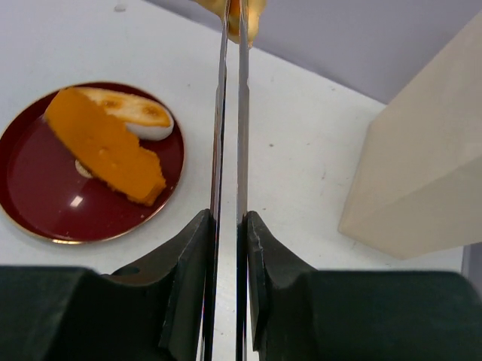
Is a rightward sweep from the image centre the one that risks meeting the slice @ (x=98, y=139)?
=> no
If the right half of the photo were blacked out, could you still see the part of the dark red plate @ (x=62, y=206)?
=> yes
